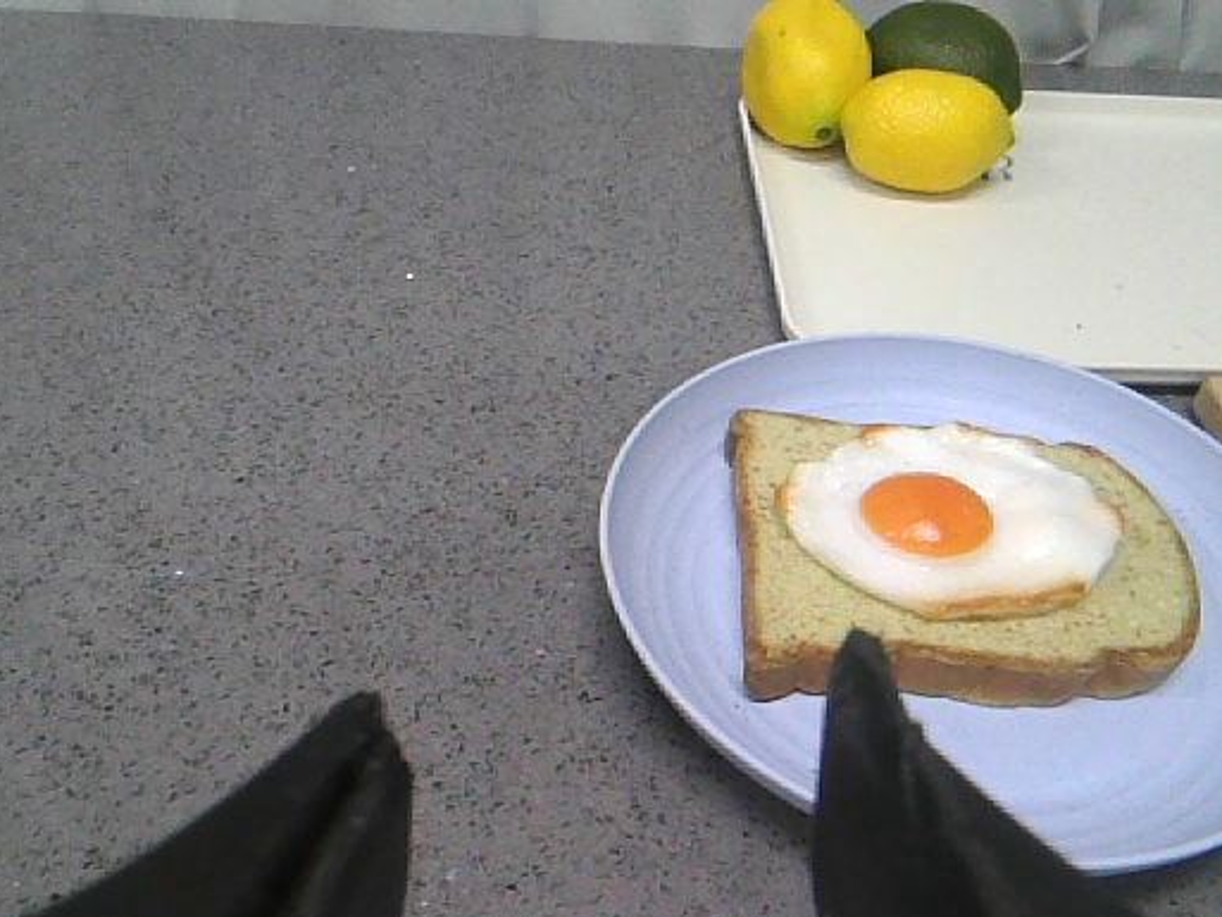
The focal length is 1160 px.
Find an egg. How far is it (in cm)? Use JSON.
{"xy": [949, 518], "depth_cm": 35.9}
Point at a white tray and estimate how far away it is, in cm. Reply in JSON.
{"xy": [1149, 239], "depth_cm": 56.8}
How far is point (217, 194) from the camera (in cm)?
56.0
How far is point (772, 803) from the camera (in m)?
0.33
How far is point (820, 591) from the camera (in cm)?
35.1
